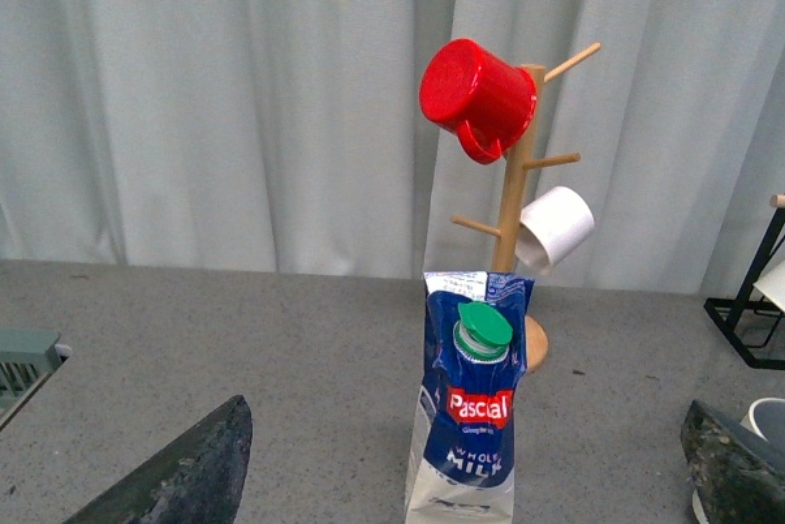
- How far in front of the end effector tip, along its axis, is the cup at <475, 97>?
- I'd say 33.8 cm.
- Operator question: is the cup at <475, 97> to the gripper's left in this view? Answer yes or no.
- no
